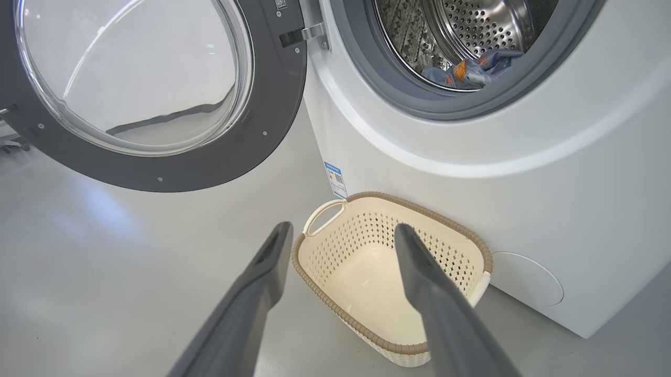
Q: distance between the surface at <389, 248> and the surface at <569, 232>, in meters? about 0.301 meters
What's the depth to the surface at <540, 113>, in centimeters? about 24.2 centimeters
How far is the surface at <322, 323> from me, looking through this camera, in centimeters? about 44.2 centimeters
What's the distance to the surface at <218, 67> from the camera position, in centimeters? about 36.5 centimeters
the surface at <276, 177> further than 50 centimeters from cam yes
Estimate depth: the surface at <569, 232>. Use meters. about 0.264 meters
